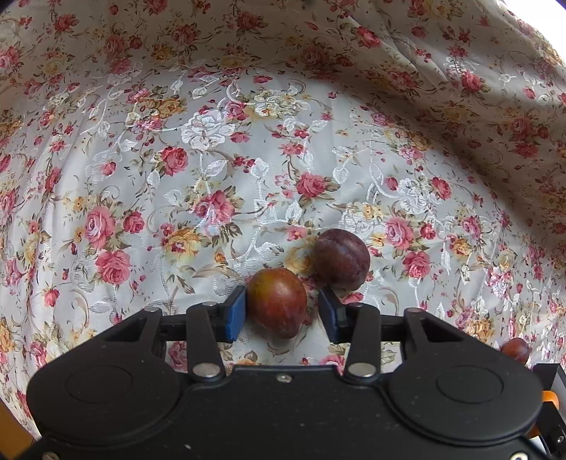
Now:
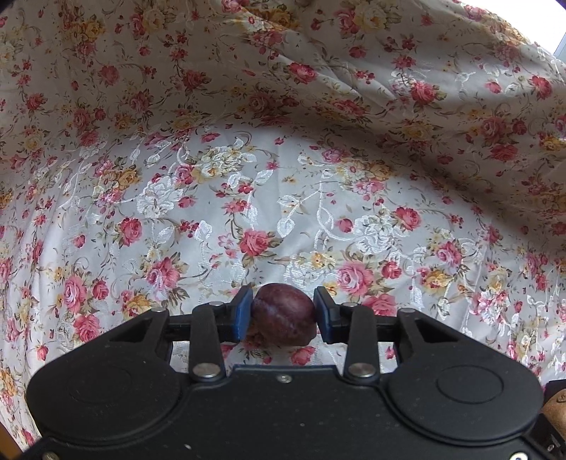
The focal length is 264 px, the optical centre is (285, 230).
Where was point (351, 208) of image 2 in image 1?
[397, 169]
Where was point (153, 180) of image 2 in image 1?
[200, 112]
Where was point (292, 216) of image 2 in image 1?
[347, 166]
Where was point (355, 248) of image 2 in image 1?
[399, 206]
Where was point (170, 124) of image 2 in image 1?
[217, 61]
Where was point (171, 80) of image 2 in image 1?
[224, 18]
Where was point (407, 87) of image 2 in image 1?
[459, 74]
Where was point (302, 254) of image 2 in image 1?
[356, 204]
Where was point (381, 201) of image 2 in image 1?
[421, 168]
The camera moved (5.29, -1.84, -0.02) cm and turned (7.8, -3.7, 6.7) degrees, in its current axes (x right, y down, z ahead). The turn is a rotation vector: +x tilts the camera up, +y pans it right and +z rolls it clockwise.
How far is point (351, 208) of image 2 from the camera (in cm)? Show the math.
In image 1: (397, 169)
Lens distortion: too large to triangulate
Depth ≈ 21.5 cm
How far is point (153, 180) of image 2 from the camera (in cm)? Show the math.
In image 1: (200, 112)
Lens distortion: too large to triangulate
Depth ≈ 21.9 cm
